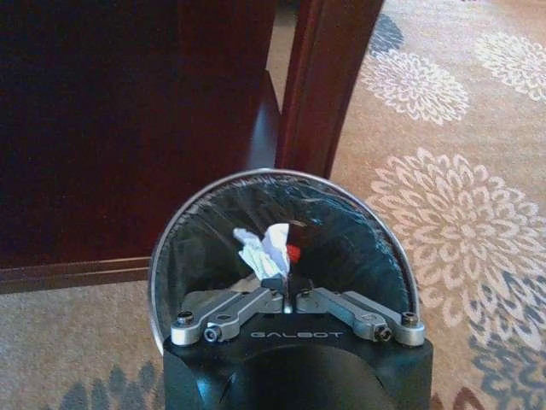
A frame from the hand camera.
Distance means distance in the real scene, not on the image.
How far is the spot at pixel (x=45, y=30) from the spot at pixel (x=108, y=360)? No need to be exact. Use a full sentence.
Measured point to point, the spot at pixel (x=45, y=30) and the spot at pixel (x=108, y=360) are 57cm apart.
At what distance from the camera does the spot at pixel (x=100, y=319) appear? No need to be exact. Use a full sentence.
The spot at pixel (x=100, y=319) sits 48cm from the camera.
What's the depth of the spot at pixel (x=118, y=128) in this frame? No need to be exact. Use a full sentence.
The distance between the camera and the spot at pixel (x=118, y=128) comes out to 60cm.
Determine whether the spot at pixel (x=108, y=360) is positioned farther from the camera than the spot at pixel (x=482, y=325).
No
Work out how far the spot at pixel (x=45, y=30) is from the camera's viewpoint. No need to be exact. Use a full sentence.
From where the picture was taken, the spot at pixel (x=45, y=30) is about 59cm away.
